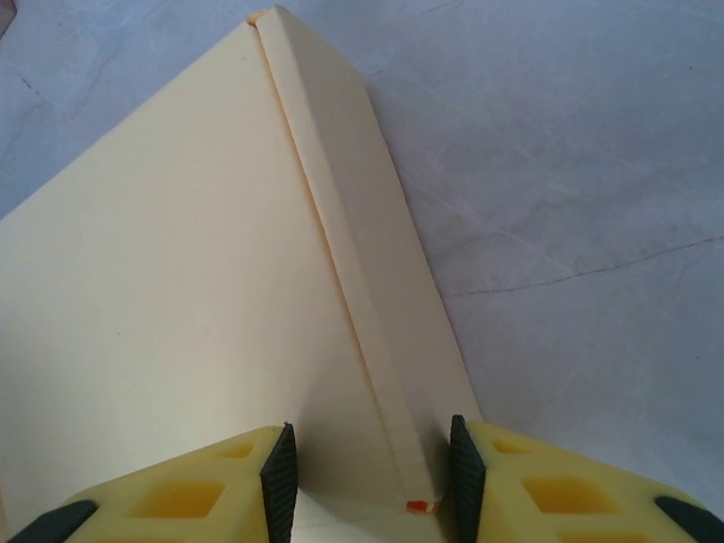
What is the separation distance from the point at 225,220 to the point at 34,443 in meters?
0.10

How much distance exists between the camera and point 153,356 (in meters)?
0.11

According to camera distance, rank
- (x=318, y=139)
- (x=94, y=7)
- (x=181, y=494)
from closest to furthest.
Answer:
(x=181, y=494) < (x=318, y=139) < (x=94, y=7)

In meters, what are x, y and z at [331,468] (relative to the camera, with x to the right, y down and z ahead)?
(-0.006, 0.038, 0.090)

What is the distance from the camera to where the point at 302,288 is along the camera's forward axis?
0.09 m

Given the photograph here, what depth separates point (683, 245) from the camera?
9.7cm

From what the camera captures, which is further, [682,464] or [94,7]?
[94,7]

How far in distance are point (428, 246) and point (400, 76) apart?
0.05 metres

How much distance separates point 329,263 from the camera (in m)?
0.09

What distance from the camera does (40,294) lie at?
0.14 meters

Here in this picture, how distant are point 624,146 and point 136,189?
0.11 meters

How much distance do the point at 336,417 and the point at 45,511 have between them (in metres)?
0.11

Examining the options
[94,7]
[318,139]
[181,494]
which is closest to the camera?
[181,494]

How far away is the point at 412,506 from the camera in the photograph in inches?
3.26

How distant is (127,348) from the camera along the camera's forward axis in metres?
0.12

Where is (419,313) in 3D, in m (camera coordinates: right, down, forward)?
(0.013, 0.009, 0.104)

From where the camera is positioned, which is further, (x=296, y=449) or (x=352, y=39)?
(x=352, y=39)

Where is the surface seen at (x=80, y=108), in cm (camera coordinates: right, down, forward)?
(-12.0, -6.9, 20.0)

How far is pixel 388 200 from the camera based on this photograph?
113 mm

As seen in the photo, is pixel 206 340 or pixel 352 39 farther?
pixel 352 39

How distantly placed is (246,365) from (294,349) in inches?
0.52

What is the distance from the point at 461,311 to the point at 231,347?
5.7cm

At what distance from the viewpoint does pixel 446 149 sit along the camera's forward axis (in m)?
0.12
